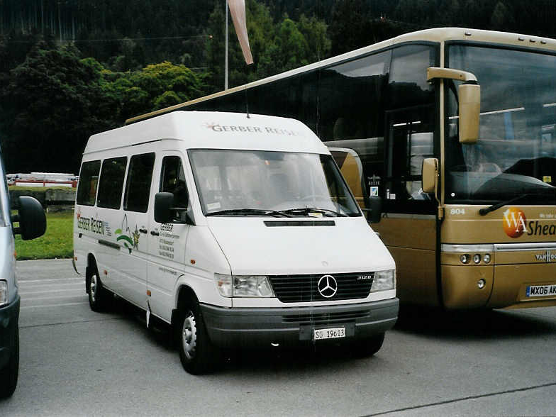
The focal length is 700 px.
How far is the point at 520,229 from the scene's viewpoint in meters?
7.97

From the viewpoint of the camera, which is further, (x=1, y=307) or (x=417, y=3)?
(x=417, y=3)

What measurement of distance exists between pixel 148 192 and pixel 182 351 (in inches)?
80.8

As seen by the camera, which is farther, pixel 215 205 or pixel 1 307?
pixel 215 205

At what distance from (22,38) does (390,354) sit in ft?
193

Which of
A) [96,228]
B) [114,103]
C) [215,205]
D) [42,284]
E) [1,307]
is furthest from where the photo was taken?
[114,103]

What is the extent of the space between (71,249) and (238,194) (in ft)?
40.5

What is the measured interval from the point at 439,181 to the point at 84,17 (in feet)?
166

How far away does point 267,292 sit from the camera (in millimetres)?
6087

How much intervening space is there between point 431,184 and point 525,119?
1.48 meters

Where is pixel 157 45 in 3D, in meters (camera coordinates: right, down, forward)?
(-13.12, -17.77, 76.98)

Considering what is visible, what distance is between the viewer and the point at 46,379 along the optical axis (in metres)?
6.36

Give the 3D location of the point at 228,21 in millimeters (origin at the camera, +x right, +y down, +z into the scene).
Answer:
(-4053, -15369, 57941)

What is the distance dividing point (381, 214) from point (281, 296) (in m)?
2.81

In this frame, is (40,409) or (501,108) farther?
(501,108)

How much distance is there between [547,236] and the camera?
8147 mm

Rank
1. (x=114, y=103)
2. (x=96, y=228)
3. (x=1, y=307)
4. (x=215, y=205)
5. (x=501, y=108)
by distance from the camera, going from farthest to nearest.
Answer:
(x=114, y=103)
(x=96, y=228)
(x=501, y=108)
(x=215, y=205)
(x=1, y=307)

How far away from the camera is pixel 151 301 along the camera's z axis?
25.0ft

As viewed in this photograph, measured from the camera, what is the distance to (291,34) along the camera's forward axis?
64.6m

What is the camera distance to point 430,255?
26.3 feet

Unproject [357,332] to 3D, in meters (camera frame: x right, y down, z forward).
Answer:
(0.71, 1.12, 6.35)

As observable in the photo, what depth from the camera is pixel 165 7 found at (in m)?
65.8

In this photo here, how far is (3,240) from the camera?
5.61m
